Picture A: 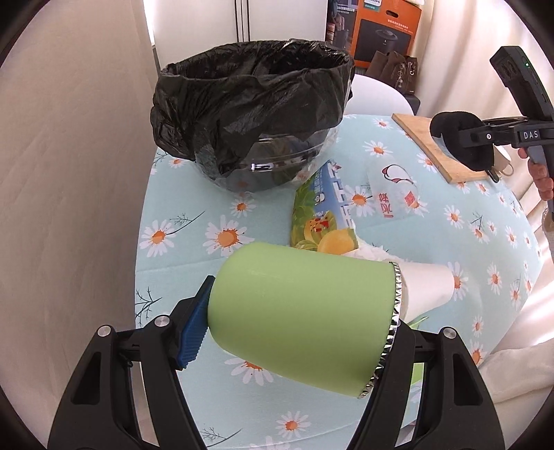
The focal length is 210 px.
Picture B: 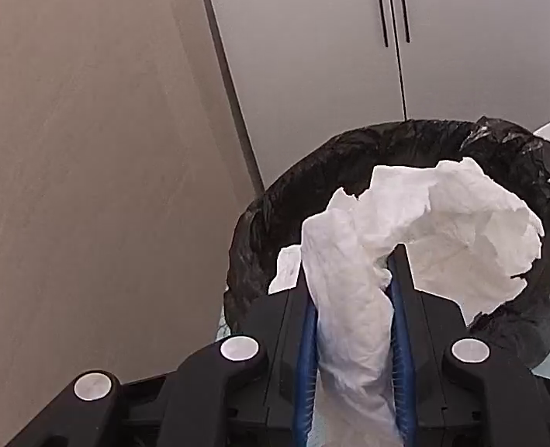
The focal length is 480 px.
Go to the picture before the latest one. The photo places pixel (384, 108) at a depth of forty-nine centimetres.
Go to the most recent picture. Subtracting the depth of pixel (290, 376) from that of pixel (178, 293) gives eighty centimetres.
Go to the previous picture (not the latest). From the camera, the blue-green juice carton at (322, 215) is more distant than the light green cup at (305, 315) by fourteen centimetres.
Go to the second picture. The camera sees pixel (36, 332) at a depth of fifty centimetres.
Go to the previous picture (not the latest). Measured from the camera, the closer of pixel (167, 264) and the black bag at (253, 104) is the black bag at (253, 104).
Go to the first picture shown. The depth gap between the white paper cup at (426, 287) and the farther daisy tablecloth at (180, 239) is nine centimetres.
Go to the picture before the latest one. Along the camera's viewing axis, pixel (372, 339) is six centimetres out.
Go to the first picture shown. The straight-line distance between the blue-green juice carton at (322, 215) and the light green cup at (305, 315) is fifteen centimetres.
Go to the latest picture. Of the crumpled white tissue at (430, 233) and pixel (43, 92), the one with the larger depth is pixel (43, 92).
